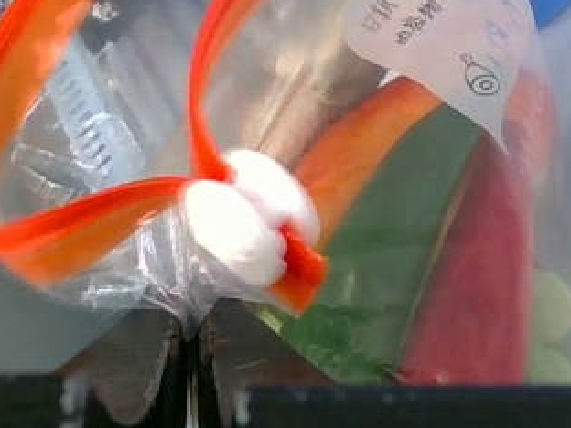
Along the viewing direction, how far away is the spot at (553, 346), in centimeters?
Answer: The spot at (553, 346) sits about 34.5 cm away.
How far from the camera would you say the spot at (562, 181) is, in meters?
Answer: 0.355 m, roughly.
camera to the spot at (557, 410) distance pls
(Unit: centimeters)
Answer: I'd say 4.4 cm.
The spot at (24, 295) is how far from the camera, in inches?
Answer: 19.9 in.
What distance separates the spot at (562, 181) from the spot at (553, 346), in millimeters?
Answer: 77 mm
